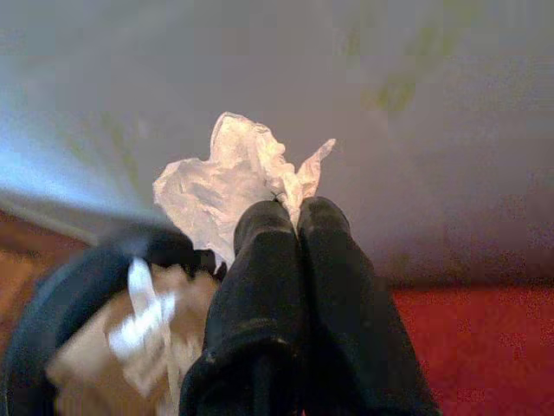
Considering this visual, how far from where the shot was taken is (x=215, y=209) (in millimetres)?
121

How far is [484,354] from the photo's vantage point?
0.178 metres

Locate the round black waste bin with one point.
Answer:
[53, 295]

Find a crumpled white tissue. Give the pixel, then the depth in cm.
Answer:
(233, 181), 11.6 cm

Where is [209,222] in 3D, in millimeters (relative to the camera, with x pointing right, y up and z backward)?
(-24, -6, -123)

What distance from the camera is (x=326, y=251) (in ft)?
0.220

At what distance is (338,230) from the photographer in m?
0.075

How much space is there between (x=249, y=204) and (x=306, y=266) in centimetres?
4.9

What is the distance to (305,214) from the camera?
8.5cm

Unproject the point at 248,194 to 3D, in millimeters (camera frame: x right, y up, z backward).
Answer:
(-9, 3, -113)

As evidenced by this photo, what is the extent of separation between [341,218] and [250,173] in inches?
1.58

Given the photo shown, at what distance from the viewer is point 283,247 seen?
2.68 inches

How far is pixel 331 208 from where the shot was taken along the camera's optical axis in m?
0.087

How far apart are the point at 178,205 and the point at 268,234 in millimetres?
68

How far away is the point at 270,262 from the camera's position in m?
0.063
